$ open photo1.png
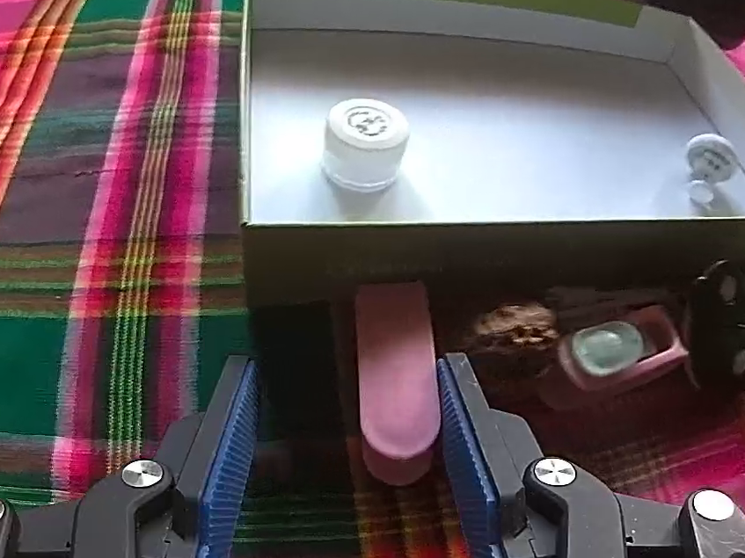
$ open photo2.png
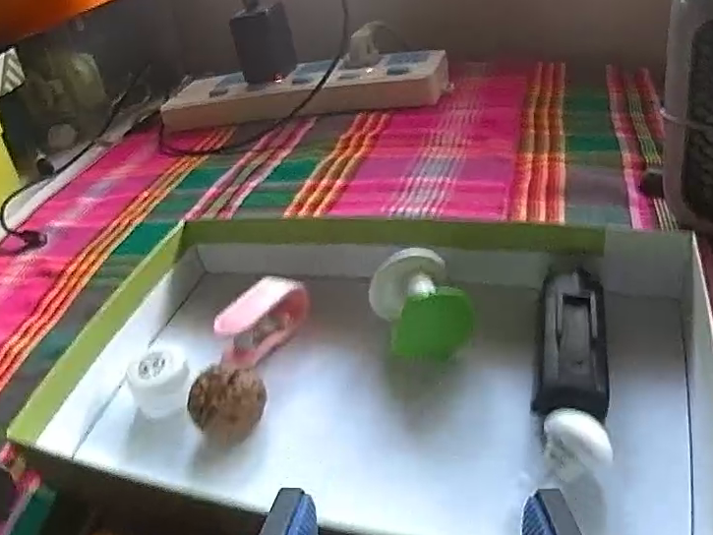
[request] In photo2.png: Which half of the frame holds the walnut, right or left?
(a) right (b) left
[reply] (b)
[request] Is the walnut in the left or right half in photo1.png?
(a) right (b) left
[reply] (a)
